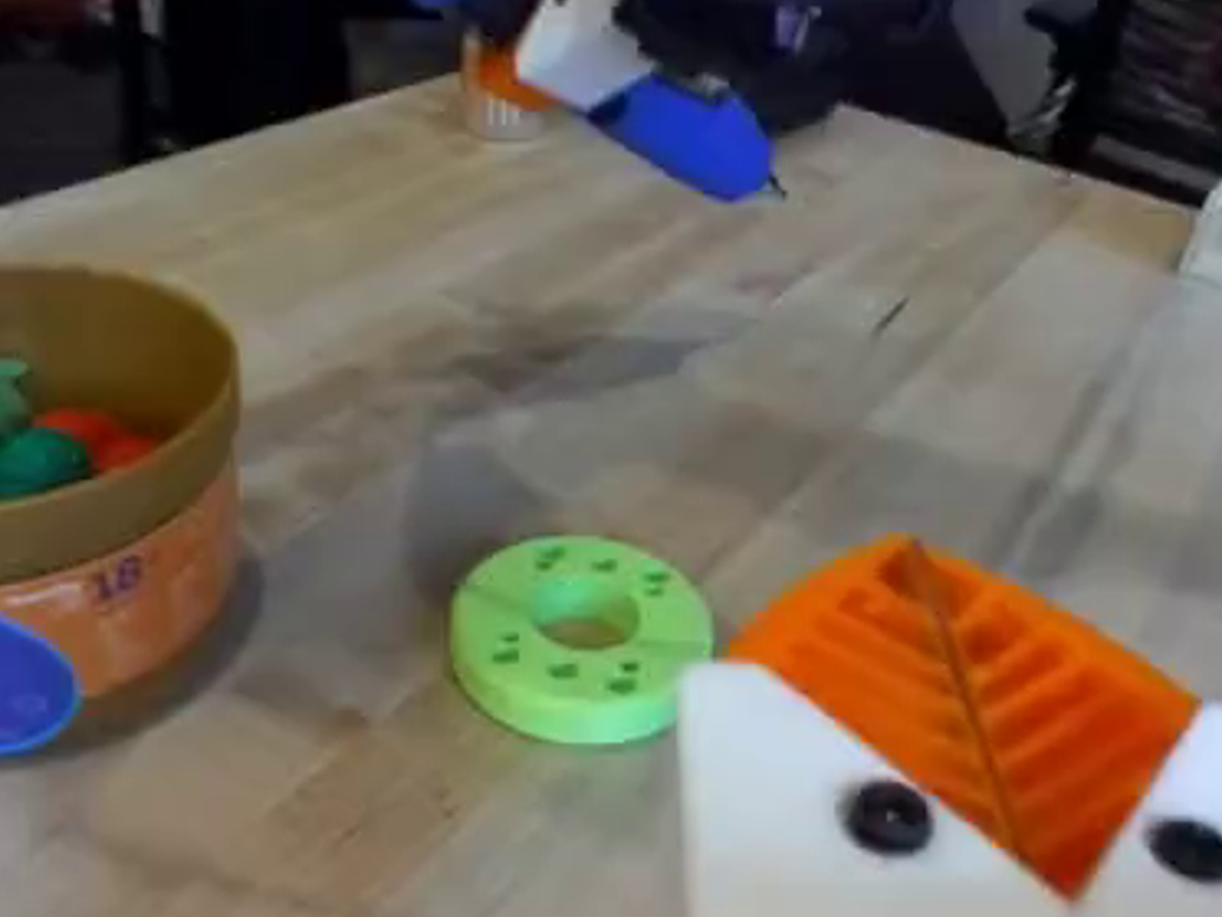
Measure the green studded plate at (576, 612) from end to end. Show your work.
True size ≈ 8.6 cm
Edge pixels: (451, 640), (711, 640)
Size in the image = 711 - 451 = 260 px
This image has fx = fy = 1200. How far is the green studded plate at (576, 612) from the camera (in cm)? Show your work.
Distance from the camera = focal length * true size / size in the image = 1200 * 8.6 / 260 = 39.7 cm
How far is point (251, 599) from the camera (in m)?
0.420
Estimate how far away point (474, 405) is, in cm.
54.3
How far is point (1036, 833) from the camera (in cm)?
12.1
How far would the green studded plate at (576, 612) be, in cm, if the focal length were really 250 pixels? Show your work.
Distance from the camera = focal length * true size / size in the image = 250 * 8.6 / 260 = 8.3 cm
